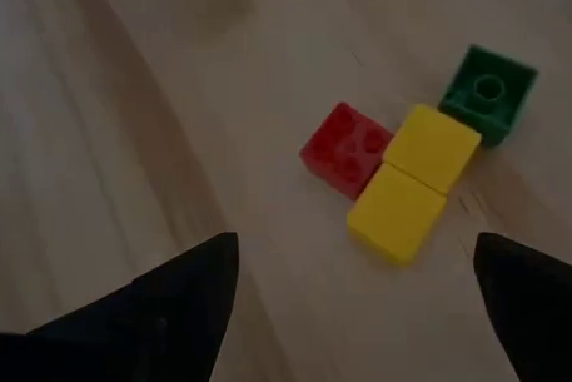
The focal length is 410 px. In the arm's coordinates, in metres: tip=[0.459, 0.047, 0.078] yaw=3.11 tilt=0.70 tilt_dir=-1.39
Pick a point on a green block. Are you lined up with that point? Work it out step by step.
Green block: at (490, 90)
Where the gripper would land if it went straight down: (382, 280)
Error right in the picture ≈ 0.052 m
Error up in the picture ≈ 0.081 m
Picture right, in the arm's axes = (cos(yaw), sin(yaw)) = (cos(3.11), sin(3.11)) = (-1.000, 0.032)
Picture up, in the arm's axes = (-sin(yaw), cos(yaw)) = (-0.032, -1.000)
Move = error right × picture right + error up × picture up = 0.052 × (-1.000, 0.032) + 0.081 × (-0.032, -1.000) = (-0.055, -0.079) m
New position = tip + move = (0.459, 0.047) + (-0.055, -0.079) = (0.404, -0.032) m
Distance to move = √((-0.055)² + (-0.079)²) = 0.096 m
Lined up (within 0.02 m)? 0.096 ≥ 0.02, so no
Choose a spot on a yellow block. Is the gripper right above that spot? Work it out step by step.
Yellow block: at (413, 185)
Where the gripper would land if it went straight down: (382, 280)
Error right in the picture ≈ 0.016 m
Error up in the picture ≈ 0.034 m
Picture right, in the arm's axes = (cos(yaw), sin(yaw)) = (cos(3.11), sin(3.11)) = (-1.000, 0.032)
Picture up, in the arm's axes = (-sin(yaw), cos(yaw)) = (-0.032, -1.000)
Move = error right × picture right + error up × picture up = 0.016 × (-1.000, 0.032) + 0.034 × (-0.032, -1.000) = (-0.017, -0.033) m
New position = tip + move = (0.459, 0.047) + (-0.017, -0.033) = (0.442, 0.014) m
Distance to move = √((-0.017)² + (-0.033)²) = 0.037 m
Lined up (within 0.02 m)? 0.037 ≥ 0.02, so no
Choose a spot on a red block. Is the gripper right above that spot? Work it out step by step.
Red block: at (346, 147)
Where the gripper would land if it went straight down: (382, 280)
Error right in the picture ≈ -0.013 m
Error up in the picture ≈ 0.056 m
Picture right, in the arm's axes = (cos(yaw), sin(yaw)) = (cos(3.11), sin(3.11)) = (-1.000, 0.032)
Picture up, in the arm's axes = (-sin(yaw), cos(yaw)) = (-0.032, -1.000)
Move = error right × picture right + error up × picture up = -0.013 × (-1.000, 0.032) + 0.056 × (-0.032, -1.000) = (0.011, -0.056) m
New position = tip + move = (0.459, 0.047) + (0.011, -0.056) = (0.470, -0.009) m
Distance to move = √(0.011² + (-0.056)²) = 0.057 m
Lined up (within 0.02 m)? 0.057 ≥ 0.02, so no
